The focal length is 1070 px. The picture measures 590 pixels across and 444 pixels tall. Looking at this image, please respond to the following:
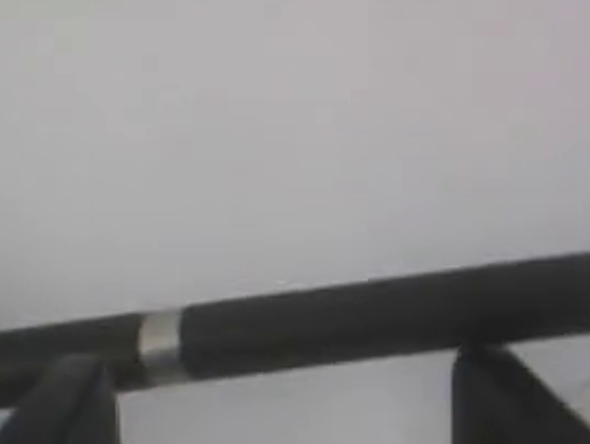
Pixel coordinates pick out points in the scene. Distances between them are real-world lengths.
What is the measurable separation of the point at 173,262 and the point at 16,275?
3.1cm

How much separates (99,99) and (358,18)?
0.166 ft

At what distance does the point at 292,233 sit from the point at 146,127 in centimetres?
3.5

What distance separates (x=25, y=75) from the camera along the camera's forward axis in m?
0.203

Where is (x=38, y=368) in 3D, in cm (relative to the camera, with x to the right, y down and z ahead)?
(-2.8, 1.6, 12.0)

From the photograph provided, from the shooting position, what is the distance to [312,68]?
184 mm

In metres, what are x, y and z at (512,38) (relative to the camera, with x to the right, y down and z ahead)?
(0.035, -0.030, 0.174)

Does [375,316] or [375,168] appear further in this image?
[375,168]

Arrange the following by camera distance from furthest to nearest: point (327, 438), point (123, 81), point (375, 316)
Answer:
1. point (123, 81)
2. point (327, 438)
3. point (375, 316)

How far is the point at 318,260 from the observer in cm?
17.6

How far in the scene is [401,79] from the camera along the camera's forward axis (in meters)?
0.178

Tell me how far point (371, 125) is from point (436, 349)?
0.231 ft

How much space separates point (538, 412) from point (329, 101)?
0.091m

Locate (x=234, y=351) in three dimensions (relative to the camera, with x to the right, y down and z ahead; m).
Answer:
(-0.007, 0.014, 0.115)

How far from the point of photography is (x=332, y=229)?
177 millimetres

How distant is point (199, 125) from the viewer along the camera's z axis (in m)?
0.189

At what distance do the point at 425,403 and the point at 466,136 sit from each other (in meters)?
0.043

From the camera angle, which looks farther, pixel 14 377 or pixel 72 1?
pixel 72 1

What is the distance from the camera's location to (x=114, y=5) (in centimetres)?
20.0

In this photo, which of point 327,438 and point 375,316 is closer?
point 375,316

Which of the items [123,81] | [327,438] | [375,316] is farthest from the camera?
[123,81]

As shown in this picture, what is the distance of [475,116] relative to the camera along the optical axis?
6.80 inches

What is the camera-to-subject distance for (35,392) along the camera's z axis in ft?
0.353
